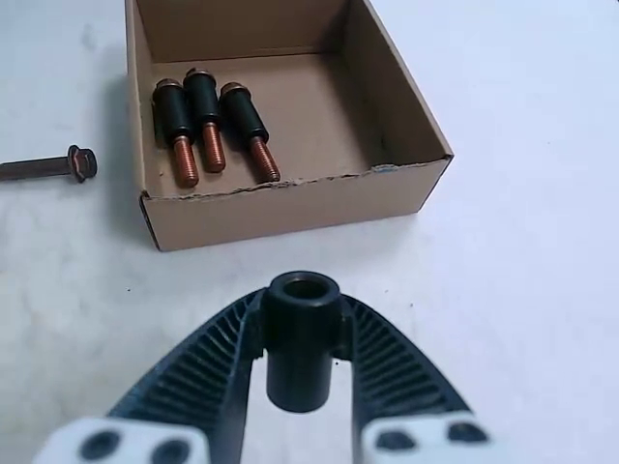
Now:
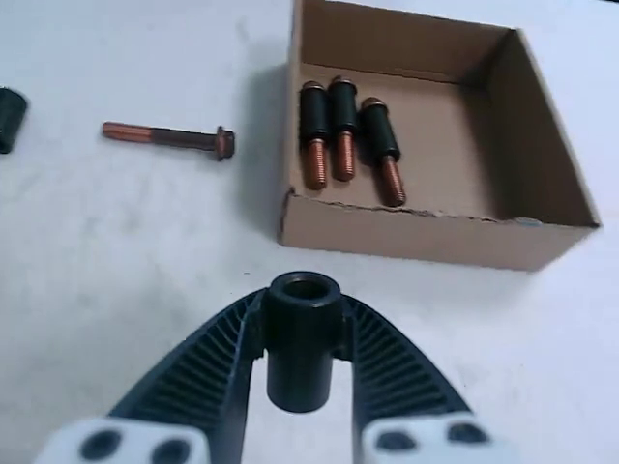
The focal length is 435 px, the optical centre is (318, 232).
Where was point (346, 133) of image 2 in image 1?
[210, 124]
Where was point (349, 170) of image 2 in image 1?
[218, 160]
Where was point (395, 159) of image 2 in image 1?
[263, 139]
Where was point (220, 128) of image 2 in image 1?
[72, 148]
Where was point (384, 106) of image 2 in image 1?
[245, 89]
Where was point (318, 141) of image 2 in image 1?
[182, 138]
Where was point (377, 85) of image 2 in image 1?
[235, 70]
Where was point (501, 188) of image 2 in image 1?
[373, 143]
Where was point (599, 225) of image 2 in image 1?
[451, 155]
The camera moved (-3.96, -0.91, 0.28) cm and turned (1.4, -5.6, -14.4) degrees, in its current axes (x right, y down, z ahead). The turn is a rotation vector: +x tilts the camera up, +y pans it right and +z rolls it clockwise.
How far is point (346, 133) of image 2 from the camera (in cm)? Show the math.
In image 1: (210, 124)
Lens distortion: small
Without the rotation = (210, 124) rotated by (-1.4, 5.6, 14.4) degrees = (282, 119)
Disparity in x = 282 - 346 = -64 px
Pixels from centre = 282 - 318 = -36 px
Depth = (focal length × move right - pixels from centre × move ahead) / disparity = (435 × (-3.96) - (-36) × 0.28) / (-64) = (-1722.6 - (-10.08)) / (-64) = -1712.52 / (-64) = 26.8 cm
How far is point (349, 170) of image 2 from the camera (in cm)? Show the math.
In image 1: (218, 160)
Lens distortion: small
Without the rotation = (218, 160) rotated by (-1.4, 5.6, 14.4) degrees = (281, 155)
Disparity in x = 281 - 349 = -68 px
Pixels from centre = 281 - 318 = -37 px
Depth = (focal length × move right - pixels from centre × move ahead) / disparity = (435 × (-3.96) - (-37) × 0.28) / (-68) = (-1722.6 - (-10.36)) / (-68) = -1712.24 / (-68) = 25.2 cm
